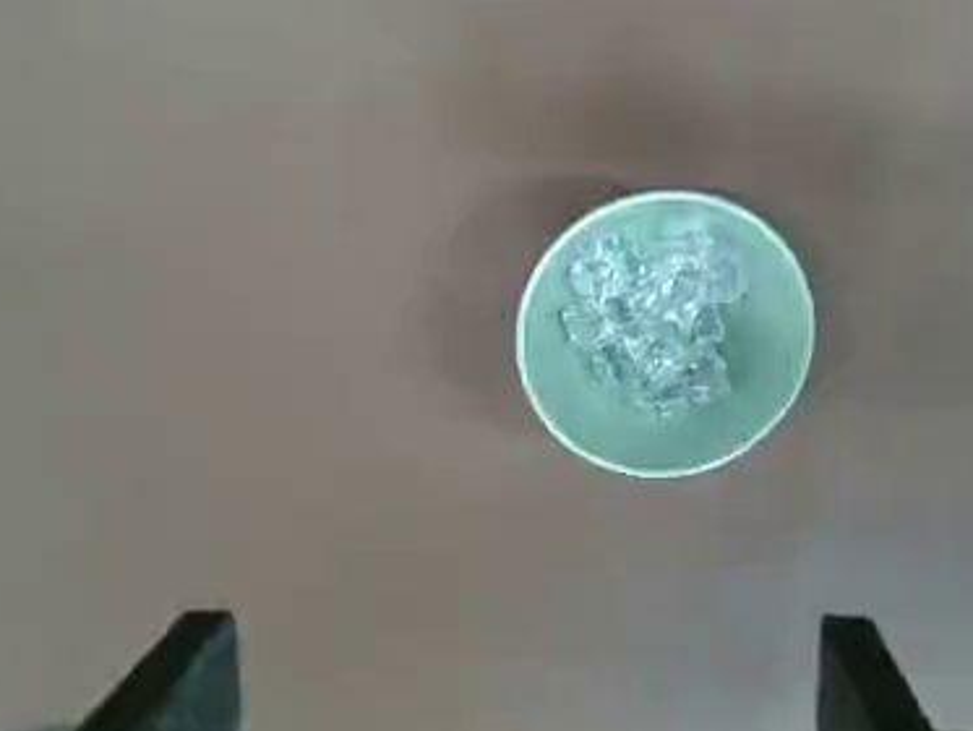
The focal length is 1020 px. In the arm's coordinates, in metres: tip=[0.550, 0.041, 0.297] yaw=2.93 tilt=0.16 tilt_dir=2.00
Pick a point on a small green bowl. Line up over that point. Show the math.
Small green bowl: pixel (669, 338)
Going straight down, the gripper lands at: (516, 249)
Error right in the picture ≈ 0.063 m
Error up in the picture ≈ -0.033 m
Picture right, in the arm's axes = (cos(yaw), sin(yaw)) = (cos(2.93), sin(2.93)) = (-0.978, 0.210)
Picture up, in the arm's axes = (-sin(yaw), cos(yaw)) = (-0.210, -0.978)
Move = error right * picture right + error up * picture up = 0.063 * (-0.978, 0.210) + (-0.033) * (-0.210, -0.978) = (-0.055, 0.046) m
Target = tip + move = (0.550, 0.041) + (-0.055, 0.046) = (0.495, 0.087) m
Length of the move = sqrt((-0.055)^2 + 0.046^2) = 0.072 m
Already lined up (within 0.02 m)? 0.072 >= 0.02, so no
